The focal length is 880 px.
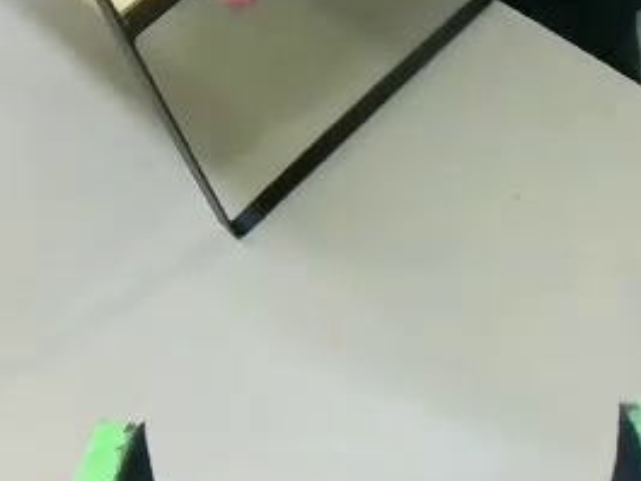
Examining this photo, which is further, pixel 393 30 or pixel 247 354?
pixel 393 30

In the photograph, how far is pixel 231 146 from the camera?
46.6cm

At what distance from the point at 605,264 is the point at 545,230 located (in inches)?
1.34

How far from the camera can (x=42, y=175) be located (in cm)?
47.9

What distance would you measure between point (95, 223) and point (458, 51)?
8.63 inches

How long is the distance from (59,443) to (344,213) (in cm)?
18.0

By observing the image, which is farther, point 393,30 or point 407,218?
point 393,30

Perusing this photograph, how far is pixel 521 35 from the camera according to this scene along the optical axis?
1.540 ft

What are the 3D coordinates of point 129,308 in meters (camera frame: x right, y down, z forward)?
(-0.095, 0.034, 0.428)

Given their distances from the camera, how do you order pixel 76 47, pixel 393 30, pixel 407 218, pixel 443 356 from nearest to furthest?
pixel 443 356 < pixel 407 218 < pixel 393 30 < pixel 76 47

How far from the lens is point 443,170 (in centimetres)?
43.5

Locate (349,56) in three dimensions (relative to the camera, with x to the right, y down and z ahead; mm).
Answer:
(16, -103, 481)

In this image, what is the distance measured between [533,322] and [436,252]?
58mm

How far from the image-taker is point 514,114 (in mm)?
444

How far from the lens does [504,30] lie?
0.473 metres

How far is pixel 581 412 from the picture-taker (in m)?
0.364

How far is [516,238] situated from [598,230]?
40 millimetres

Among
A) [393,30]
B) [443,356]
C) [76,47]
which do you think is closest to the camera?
[443,356]

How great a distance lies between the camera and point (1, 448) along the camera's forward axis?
1.323ft

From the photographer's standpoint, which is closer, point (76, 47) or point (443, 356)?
point (443, 356)

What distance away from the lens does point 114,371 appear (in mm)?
413

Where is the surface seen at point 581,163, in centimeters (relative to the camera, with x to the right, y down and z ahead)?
(13.1, -3.8, 42.3)

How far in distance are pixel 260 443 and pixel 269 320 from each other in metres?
0.061
